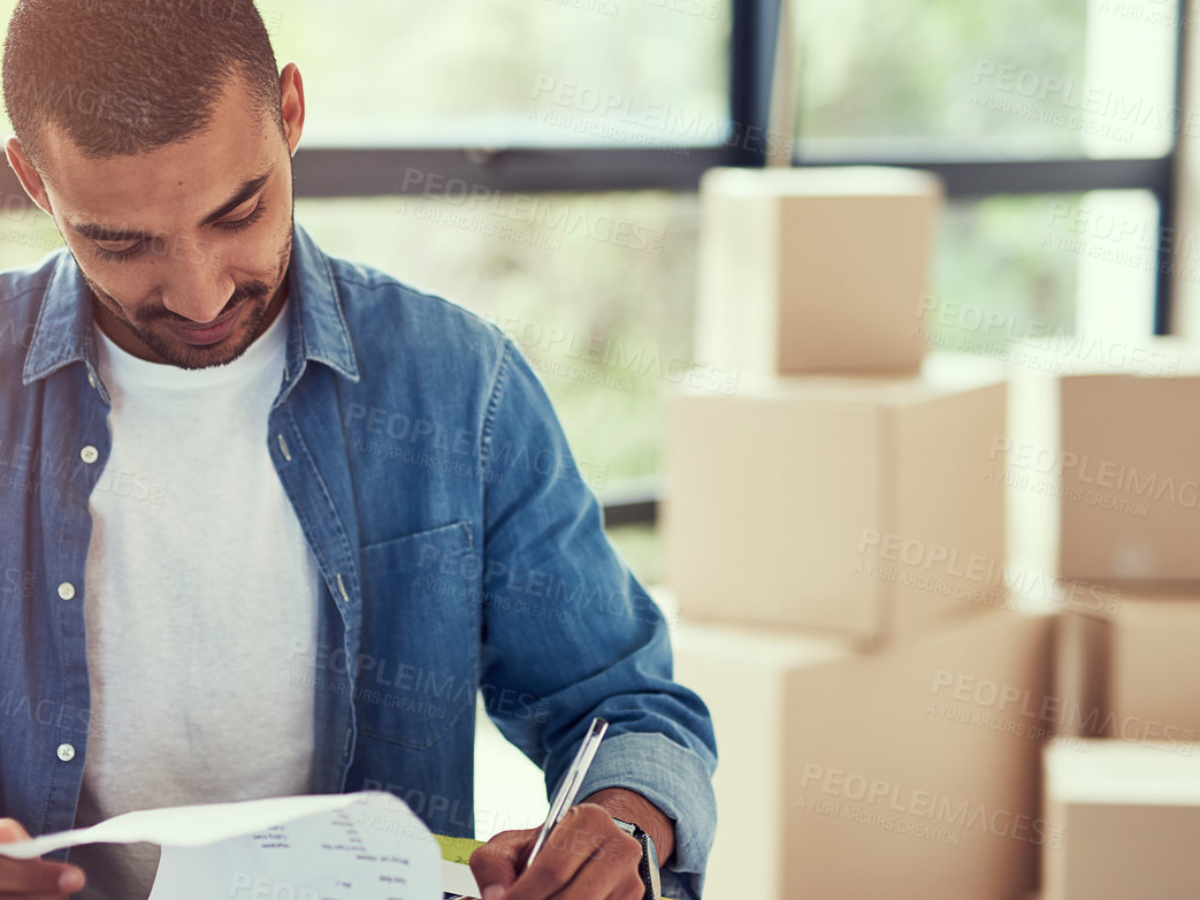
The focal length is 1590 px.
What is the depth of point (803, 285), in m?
2.19
